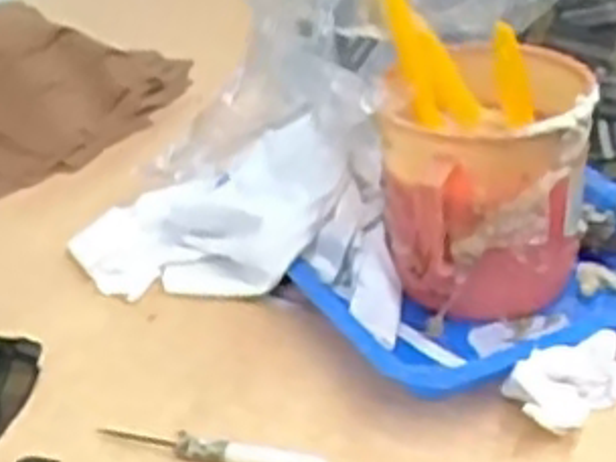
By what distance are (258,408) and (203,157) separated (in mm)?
273

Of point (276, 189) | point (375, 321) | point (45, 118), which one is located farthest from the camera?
point (45, 118)

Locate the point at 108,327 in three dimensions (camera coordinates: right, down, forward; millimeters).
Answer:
(-122, 59, 691)

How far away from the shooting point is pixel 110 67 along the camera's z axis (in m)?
0.96

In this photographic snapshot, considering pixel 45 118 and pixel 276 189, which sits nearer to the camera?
pixel 276 189

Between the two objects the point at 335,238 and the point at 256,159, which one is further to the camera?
the point at 256,159

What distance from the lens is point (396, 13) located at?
641 millimetres

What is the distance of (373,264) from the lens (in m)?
0.67

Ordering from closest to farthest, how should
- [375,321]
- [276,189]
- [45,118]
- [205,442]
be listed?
[205,442]
[375,321]
[276,189]
[45,118]

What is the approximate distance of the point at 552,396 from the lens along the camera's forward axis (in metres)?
0.58

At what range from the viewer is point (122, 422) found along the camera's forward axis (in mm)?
606

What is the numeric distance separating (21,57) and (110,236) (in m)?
0.25

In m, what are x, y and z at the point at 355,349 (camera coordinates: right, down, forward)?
(0.026, 0.065, 0.623)

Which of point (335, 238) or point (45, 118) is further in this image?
point (45, 118)

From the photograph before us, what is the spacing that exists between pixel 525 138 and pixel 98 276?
0.29m

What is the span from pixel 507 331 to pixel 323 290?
10.9 cm

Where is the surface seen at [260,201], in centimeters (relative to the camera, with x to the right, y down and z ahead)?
(-3.0, -1.8, 70.8)

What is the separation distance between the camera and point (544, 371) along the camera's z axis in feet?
1.89

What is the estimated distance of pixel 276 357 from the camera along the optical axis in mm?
641

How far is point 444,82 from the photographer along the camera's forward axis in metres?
0.69

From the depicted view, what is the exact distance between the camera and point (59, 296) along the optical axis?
0.73 metres

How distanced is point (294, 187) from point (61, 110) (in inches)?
11.32
